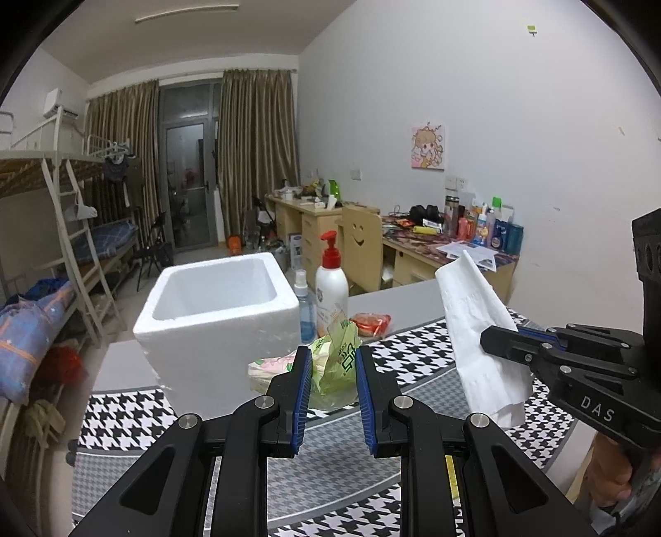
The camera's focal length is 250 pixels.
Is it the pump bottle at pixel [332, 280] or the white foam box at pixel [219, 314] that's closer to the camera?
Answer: The white foam box.
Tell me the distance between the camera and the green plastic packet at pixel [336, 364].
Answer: Approximately 0.107 meters.
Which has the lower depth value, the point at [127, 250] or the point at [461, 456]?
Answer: The point at [461, 456].
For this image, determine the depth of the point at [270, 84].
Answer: Approximately 2.784 meters.
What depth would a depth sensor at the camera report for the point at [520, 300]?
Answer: Approximately 1.052 meters.
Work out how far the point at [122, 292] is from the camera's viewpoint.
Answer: Approximately 2.135 meters.
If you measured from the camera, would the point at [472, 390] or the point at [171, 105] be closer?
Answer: The point at [472, 390].
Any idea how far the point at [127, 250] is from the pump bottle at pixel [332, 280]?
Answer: Approximately 3.161 meters.
